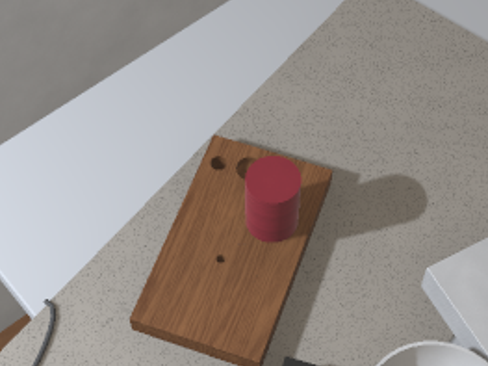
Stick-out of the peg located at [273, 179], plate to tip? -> 6.5 centimeters.
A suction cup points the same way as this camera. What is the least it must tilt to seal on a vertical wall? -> 58 degrees.
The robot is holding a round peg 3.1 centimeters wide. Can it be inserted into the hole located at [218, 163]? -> No.
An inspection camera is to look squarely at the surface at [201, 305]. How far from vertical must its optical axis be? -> 0 degrees.
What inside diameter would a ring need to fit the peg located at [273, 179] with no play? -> 4.5 centimeters.
